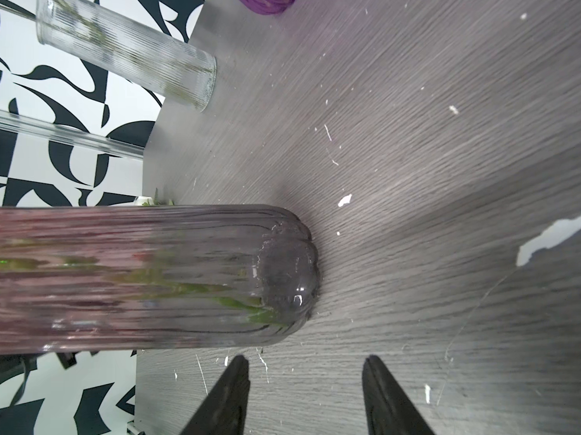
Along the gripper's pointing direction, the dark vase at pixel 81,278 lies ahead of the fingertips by 5.2 centimeters.
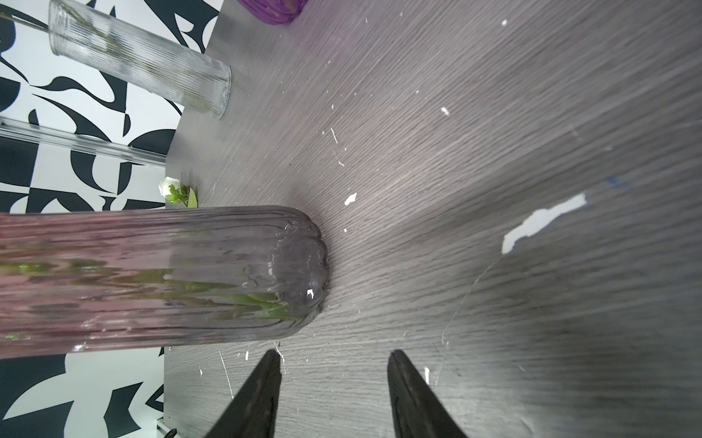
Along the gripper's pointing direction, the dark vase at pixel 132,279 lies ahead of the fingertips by 5.3 centimeters.
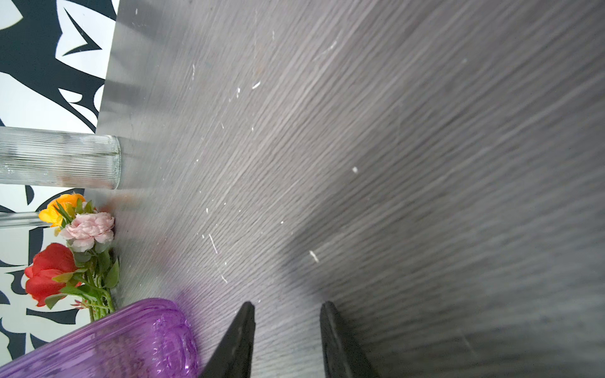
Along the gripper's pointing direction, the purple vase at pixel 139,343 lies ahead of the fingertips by 3.5 centimeters.
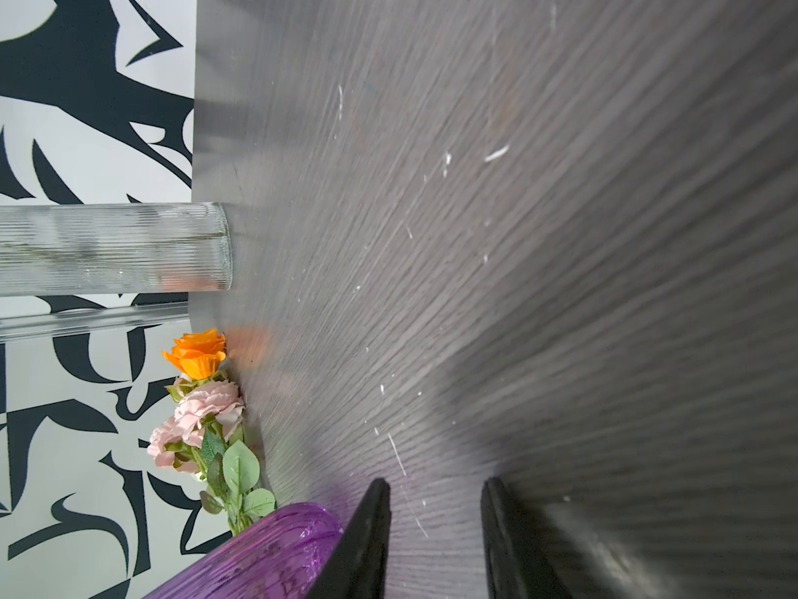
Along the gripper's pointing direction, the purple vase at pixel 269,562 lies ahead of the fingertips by 3.0 centimeters.
